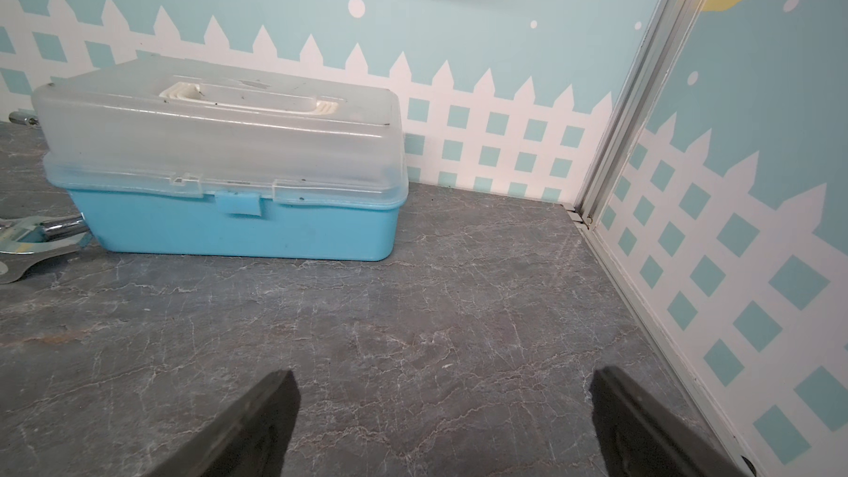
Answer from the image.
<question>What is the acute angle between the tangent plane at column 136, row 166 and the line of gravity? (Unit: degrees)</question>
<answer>12 degrees</answer>
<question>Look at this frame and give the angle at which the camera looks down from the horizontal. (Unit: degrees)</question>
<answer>36 degrees</answer>
